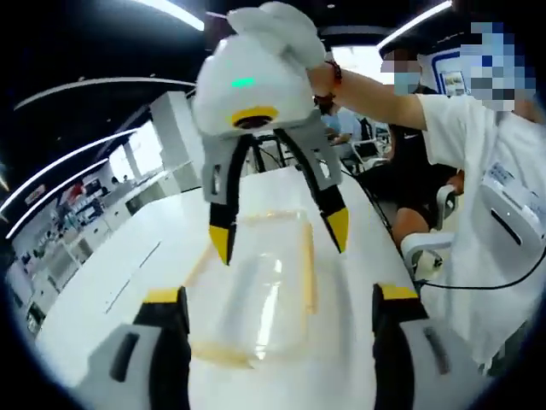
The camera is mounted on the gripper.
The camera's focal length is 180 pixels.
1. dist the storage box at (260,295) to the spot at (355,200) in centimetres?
28.6 cm
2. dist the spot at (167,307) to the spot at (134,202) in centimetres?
320.3 cm
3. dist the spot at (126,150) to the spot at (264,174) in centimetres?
554.8 cm
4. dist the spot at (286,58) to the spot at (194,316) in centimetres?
30.7 cm
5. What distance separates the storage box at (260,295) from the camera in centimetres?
23.0 cm
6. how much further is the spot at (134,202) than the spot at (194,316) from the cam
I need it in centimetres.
207.4 cm
